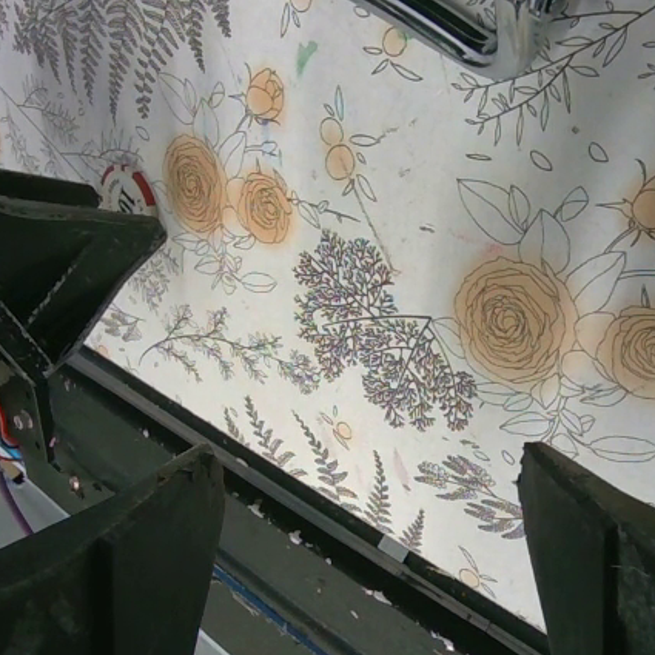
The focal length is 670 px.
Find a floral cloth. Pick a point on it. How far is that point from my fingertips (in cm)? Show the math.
Where the fingertips would meet: pixel (371, 453), depth ~ 14.9 cm
Floral cloth: pixel (620, 259), depth ~ 17.4 cm
Forward = object depth - fingertip depth = 17.4 - 14.9 = 2.5 cm
Right of the fingertips ~ 6.5 cm
Down from the fingertips ~ -4.8 cm
Distance = sqrt(forward**2 + right**2 + down**2) = sqrt(2.5**2 + 6.5**2 + (-4.8)**2) = 8.5 cm
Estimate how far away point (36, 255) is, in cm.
24.3
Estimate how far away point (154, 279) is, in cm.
31.2
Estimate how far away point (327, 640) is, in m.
0.321
